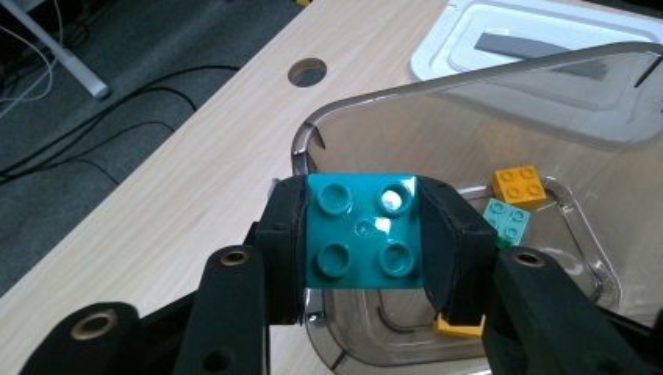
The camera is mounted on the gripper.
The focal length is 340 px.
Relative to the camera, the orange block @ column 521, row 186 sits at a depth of 11.1 inches.
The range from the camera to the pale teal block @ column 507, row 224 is 10.6 inches.
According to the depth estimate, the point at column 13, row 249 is 45.1 inches from the camera.
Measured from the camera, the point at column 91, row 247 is 13.9 inches away.
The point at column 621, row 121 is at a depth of 9.5 inches.
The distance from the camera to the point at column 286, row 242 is 2.9 inches.
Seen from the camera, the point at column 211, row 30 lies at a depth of 59.5 inches.
